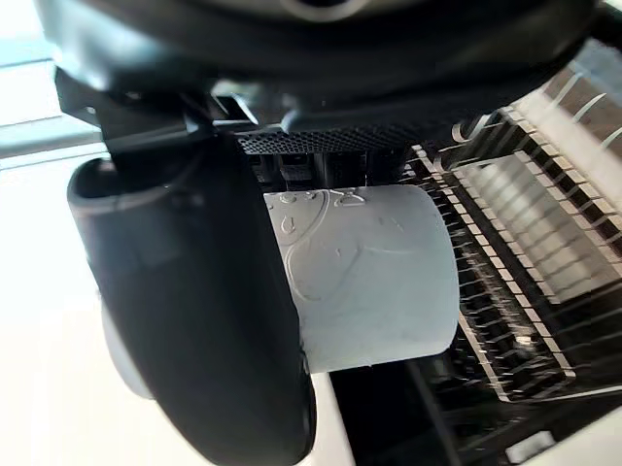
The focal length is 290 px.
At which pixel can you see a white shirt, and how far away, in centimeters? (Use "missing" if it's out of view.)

missing

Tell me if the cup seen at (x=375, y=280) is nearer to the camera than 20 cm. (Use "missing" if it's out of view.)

yep

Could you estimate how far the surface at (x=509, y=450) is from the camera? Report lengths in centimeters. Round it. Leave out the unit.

35

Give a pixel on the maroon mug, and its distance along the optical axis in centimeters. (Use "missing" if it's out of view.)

missing

